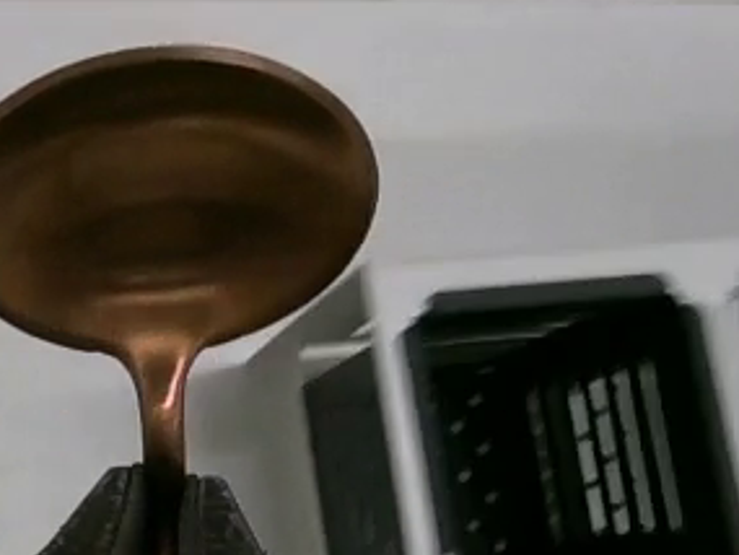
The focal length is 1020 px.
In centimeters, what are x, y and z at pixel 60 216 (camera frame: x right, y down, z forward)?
(-4.5, -0.9, 14.3)

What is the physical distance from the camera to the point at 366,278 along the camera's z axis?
0.26 metres

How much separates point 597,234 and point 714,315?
159 mm

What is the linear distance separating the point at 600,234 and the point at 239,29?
0.551ft

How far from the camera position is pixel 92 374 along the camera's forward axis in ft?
1.15

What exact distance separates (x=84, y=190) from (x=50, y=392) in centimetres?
21.7

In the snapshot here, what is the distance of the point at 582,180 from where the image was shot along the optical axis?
0.44 m

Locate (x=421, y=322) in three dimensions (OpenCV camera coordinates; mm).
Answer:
(12, 12, 259)

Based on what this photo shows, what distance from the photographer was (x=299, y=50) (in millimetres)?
415

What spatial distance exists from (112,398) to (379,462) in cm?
11.6

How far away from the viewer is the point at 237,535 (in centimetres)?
11.1

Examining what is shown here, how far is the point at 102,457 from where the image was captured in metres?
0.34

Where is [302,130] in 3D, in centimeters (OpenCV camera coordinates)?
(-1.0, -2.0, 14.7)

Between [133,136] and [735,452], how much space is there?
0.19 metres

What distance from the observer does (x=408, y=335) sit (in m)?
0.25

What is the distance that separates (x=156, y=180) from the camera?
14.6 centimetres

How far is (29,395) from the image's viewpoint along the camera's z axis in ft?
1.12
